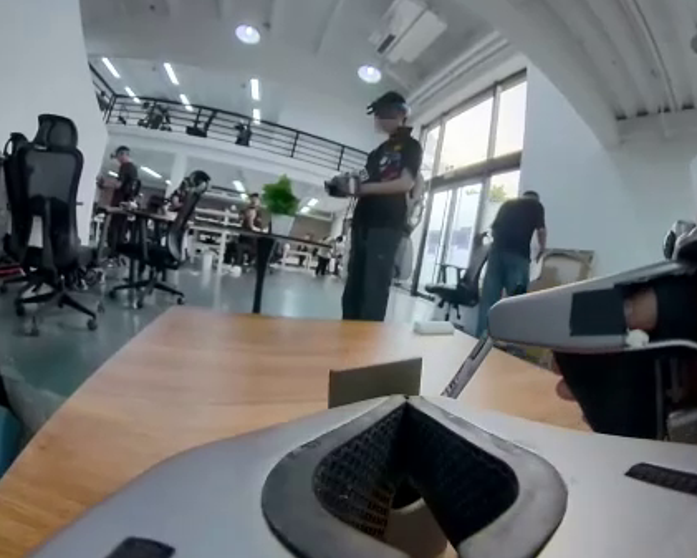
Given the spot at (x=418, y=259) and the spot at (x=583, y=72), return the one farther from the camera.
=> The spot at (x=418, y=259), it's more distant.
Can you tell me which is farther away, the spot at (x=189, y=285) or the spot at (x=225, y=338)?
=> It's the spot at (x=189, y=285).
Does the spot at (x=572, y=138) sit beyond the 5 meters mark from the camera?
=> No.
